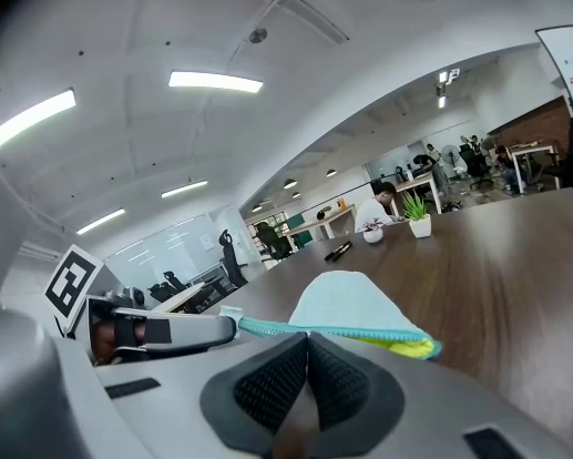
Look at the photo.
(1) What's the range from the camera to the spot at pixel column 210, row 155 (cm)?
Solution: It's roughly 441.3 cm from the lens.
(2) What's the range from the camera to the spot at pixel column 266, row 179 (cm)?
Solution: It's roughly 424.6 cm from the lens.
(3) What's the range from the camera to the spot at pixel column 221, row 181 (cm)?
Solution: It's roughly 558.2 cm from the lens.
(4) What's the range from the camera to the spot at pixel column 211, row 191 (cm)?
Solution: It's roughly 537.1 cm from the lens.
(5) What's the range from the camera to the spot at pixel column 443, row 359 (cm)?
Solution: It's roughly 8.6 cm from the lens.
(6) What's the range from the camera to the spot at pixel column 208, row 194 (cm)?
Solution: It's roughly 532.9 cm from the lens.
